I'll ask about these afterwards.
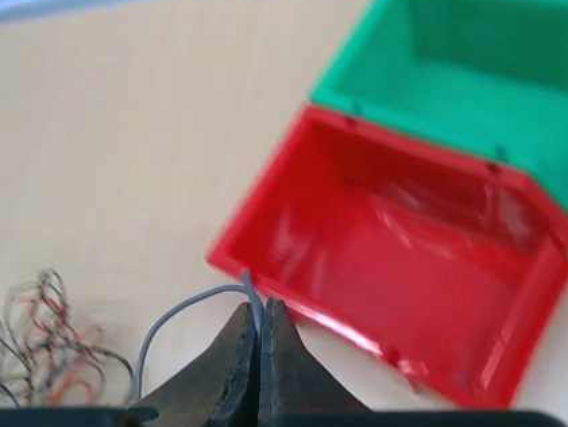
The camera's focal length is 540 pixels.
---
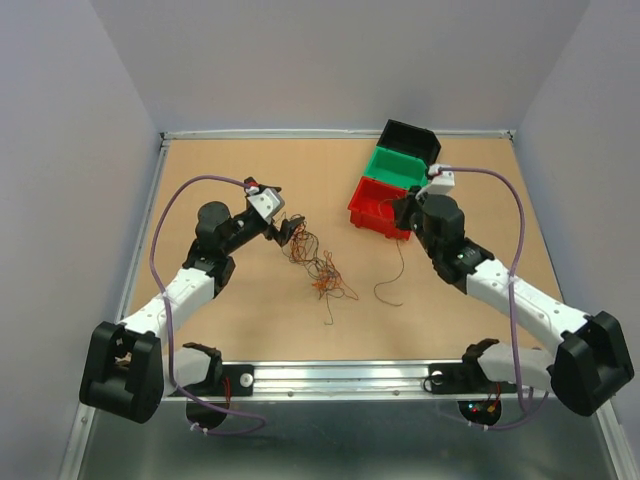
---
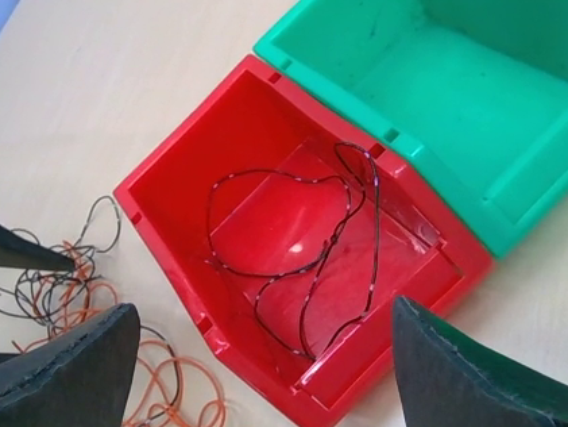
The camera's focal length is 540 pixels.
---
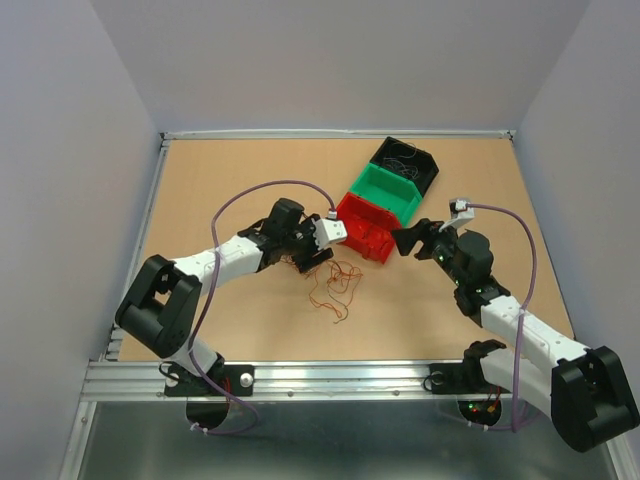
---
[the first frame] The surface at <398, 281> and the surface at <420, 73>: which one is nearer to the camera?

surface at <398, 281>

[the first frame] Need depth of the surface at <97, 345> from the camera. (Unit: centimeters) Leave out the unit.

40.0

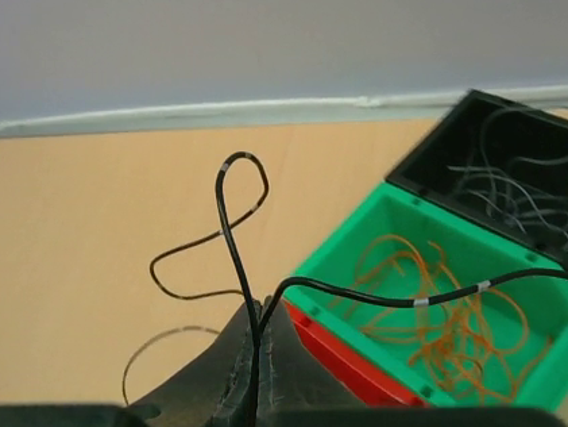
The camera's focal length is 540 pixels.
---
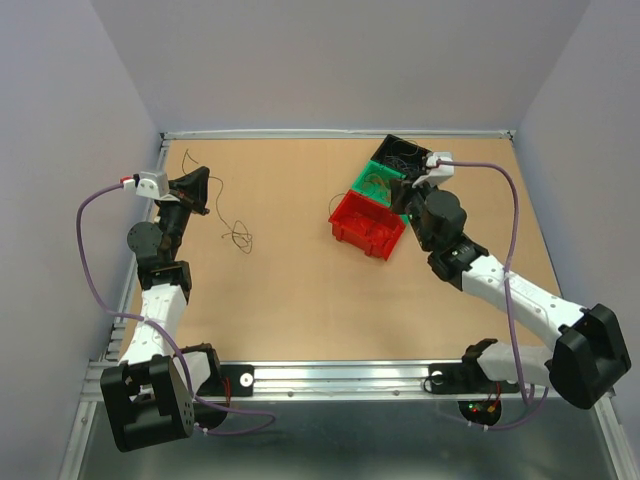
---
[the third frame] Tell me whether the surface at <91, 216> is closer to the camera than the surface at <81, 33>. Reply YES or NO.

YES.

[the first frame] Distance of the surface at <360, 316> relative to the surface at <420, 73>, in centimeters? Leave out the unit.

19.4

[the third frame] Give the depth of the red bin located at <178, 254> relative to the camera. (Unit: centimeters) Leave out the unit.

29.2

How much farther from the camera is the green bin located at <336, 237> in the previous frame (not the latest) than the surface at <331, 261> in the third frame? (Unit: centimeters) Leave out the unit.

6.7

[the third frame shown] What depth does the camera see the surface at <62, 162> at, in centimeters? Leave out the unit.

51.9

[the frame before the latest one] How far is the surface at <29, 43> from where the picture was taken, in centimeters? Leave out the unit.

65.4

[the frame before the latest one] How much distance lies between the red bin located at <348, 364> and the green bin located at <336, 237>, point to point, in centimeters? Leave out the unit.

9.9

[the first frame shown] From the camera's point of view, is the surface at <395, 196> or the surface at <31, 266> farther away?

surface at <31, 266>

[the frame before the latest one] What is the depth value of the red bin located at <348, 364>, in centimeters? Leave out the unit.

32.3

